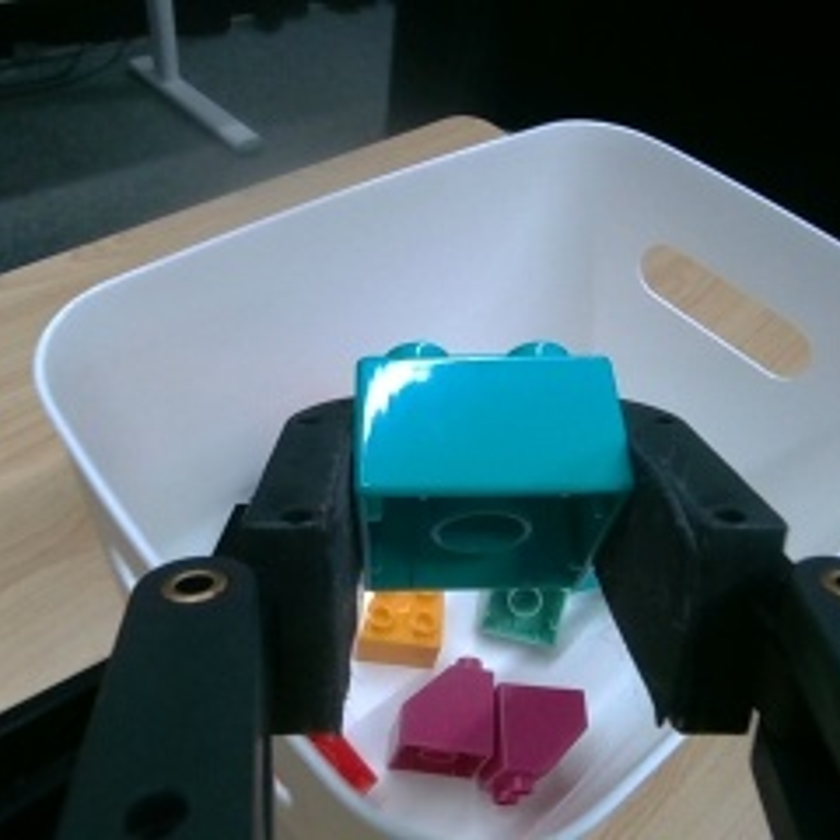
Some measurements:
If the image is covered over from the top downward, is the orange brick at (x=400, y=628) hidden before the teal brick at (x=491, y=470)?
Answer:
no
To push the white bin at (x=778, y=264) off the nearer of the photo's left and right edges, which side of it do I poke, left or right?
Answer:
left
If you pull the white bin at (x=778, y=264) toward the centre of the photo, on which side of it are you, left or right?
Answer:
left
